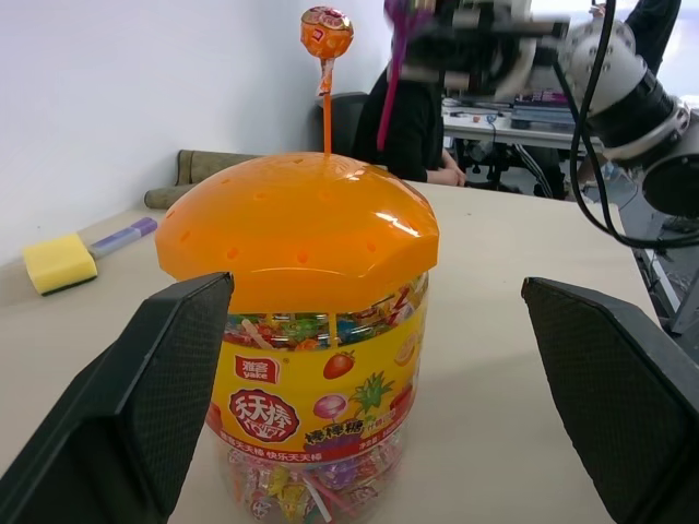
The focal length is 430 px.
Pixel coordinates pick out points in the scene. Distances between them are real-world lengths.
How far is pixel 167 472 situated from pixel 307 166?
164 mm

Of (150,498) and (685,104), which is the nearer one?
(150,498)

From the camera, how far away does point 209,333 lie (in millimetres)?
87

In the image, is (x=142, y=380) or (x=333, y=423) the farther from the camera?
(x=333, y=423)

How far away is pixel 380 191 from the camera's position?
0.647 ft

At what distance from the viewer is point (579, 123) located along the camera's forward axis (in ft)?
1.11

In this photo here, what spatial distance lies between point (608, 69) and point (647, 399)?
0.33m

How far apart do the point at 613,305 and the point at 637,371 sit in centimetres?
1.5

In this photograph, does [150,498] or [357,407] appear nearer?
[150,498]

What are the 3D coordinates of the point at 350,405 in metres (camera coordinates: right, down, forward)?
(0.001, 0.065, 0.197)

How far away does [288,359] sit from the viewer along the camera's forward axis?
0.18 meters

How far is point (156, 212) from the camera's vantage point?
721 millimetres

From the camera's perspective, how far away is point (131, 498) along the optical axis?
61mm

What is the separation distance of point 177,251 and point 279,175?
5.7cm

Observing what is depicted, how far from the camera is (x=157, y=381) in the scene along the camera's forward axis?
6.4 cm

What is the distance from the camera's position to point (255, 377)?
18.6 centimetres

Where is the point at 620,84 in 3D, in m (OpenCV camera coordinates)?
(0.201, -0.132, 0.314)
